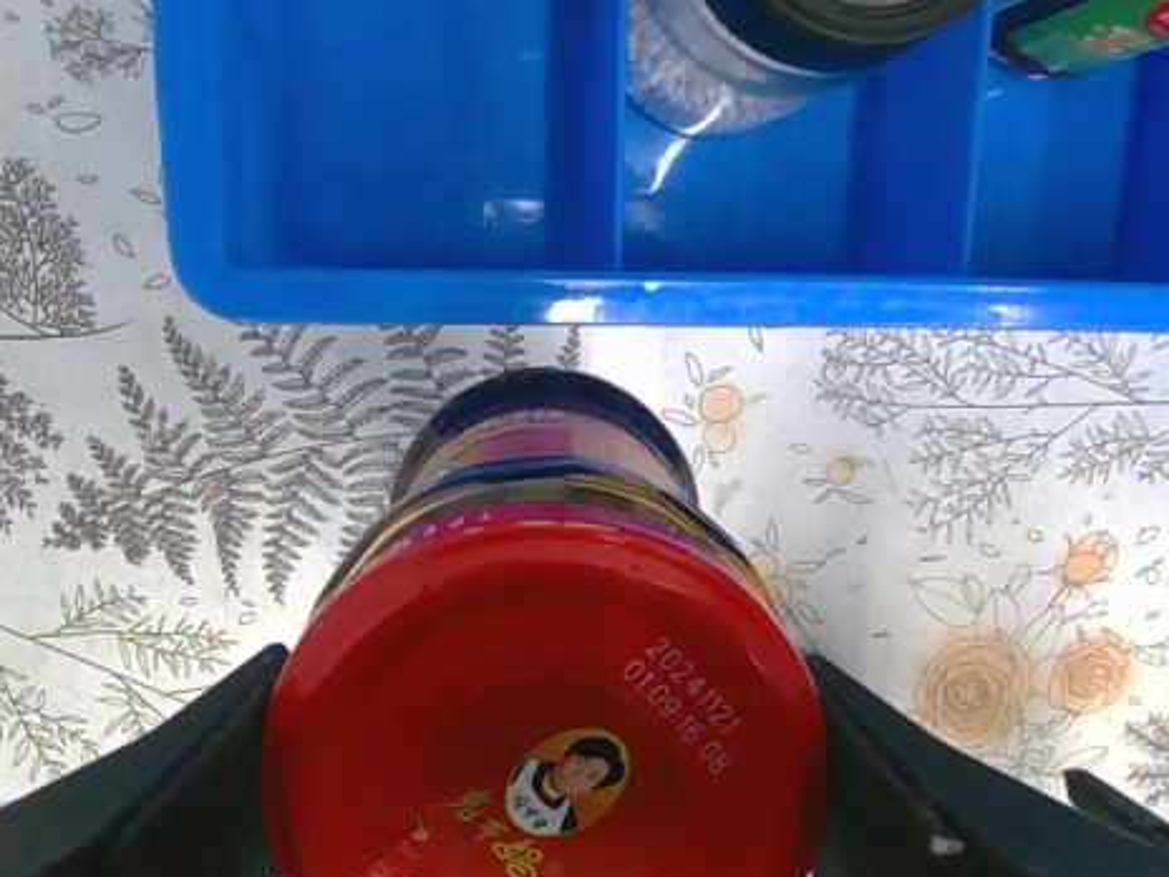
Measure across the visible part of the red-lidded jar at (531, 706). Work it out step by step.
Actual size ≈ 6.3 cm
Opposite edges: (330, 587), (805, 869)
Apparent size = √((805 − 330)² + (869 − 587)²) = 552 px
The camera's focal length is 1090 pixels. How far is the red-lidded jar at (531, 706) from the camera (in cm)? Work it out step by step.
Distance from the camera = focal length × actual size ÷ apparent size = 1090 × 6.3 ÷ 552 = 12.4 cm
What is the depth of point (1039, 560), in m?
0.34
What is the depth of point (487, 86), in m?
0.28
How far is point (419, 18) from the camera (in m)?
0.28
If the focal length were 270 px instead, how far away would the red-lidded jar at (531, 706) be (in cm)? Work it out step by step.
Distance from the camera = focal length × actual size ÷ apparent size = 270 × 6.3 ÷ 552 = 3.1 cm
